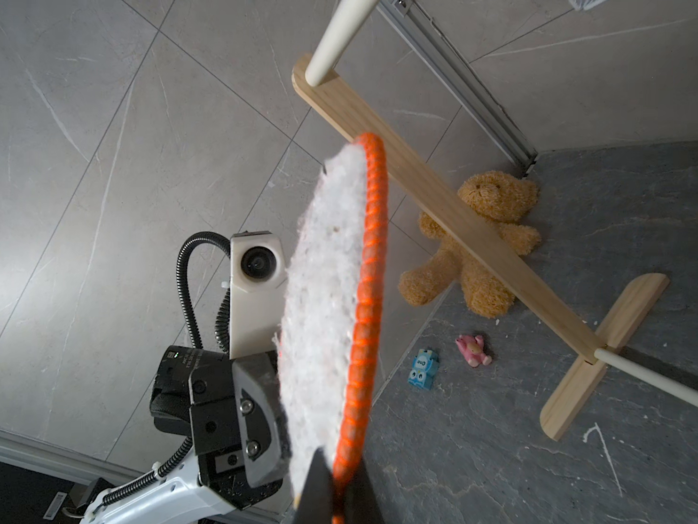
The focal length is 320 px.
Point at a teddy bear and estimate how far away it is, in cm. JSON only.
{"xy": [499, 196], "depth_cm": 58.3}
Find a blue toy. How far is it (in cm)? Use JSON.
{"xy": [427, 359], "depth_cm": 62.2}
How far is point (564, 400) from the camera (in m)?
0.398
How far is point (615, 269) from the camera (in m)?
0.430
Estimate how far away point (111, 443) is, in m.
0.660
